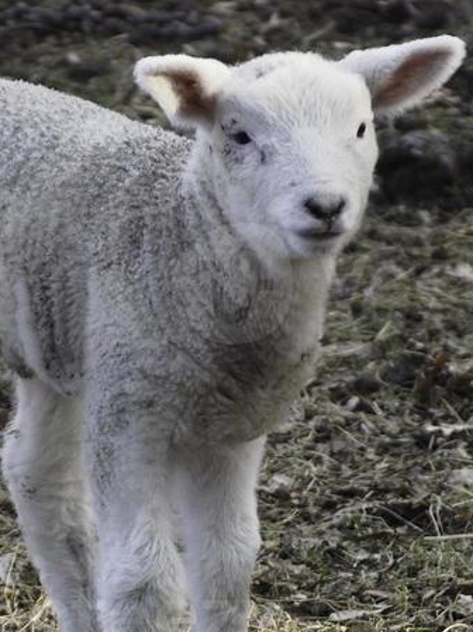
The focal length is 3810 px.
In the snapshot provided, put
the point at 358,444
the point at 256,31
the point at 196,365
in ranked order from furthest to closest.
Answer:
the point at 256,31, the point at 358,444, the point at 196,365

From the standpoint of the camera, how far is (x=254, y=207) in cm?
946

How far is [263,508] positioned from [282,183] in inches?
170

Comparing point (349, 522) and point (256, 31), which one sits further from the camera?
point (256, 31)

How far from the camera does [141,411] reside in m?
9.75

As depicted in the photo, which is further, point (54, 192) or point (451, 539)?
point (451, 539)

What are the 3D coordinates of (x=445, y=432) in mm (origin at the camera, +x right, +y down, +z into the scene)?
(761, 426, 13909)

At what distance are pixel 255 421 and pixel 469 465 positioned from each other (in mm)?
3702

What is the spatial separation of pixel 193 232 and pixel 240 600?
3.59 feet

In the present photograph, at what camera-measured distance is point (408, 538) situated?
1287 cm

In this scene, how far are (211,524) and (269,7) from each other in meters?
9.34

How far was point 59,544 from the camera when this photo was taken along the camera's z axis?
11486 mm

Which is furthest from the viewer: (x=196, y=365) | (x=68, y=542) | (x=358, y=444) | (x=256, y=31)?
(x=256, y=31)

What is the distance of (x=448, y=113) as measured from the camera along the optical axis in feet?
57.6

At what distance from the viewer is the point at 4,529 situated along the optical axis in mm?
13396

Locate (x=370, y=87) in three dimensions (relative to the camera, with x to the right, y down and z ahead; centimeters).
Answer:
(36, -60, 1010)

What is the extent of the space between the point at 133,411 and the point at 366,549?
127 inches

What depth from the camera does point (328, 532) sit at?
13057mm

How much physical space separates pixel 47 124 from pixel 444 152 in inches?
245

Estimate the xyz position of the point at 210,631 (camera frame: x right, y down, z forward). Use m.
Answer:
(-0.07, 0.87, 10.48)

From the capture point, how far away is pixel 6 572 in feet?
42.0

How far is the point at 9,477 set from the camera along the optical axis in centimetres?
1158

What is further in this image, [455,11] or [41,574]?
[455,11]
